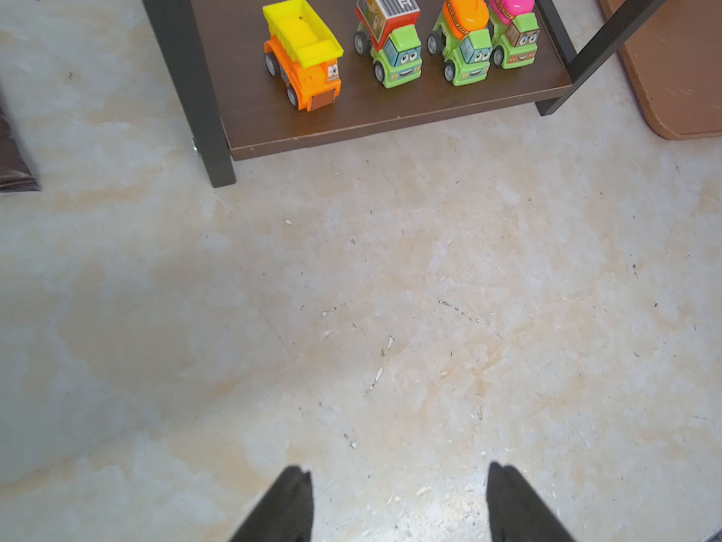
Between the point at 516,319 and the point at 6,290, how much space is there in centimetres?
31.3

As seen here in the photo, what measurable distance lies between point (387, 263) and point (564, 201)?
0.174m

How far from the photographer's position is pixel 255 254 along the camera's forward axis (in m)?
0.238

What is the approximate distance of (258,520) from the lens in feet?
0.240

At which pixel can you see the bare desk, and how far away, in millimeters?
[421,266], 260 millimeters

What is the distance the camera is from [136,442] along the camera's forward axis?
202 millimetres

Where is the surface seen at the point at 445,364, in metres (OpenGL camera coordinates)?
(0.060, -0.061, -0.247)

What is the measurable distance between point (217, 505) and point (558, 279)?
275 millimetres

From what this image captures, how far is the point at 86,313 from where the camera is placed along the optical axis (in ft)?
0.693

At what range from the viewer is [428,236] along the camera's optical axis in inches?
10.52

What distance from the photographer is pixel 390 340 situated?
243mm

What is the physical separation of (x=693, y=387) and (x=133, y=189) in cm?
44.6

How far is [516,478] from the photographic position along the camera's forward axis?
82mm

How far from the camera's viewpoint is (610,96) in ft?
1.133

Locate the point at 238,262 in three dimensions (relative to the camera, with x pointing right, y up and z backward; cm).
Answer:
(-7.6, 0.5, -23.5)

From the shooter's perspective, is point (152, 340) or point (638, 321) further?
point (638, 321)

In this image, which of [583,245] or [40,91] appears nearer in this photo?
[40,91]
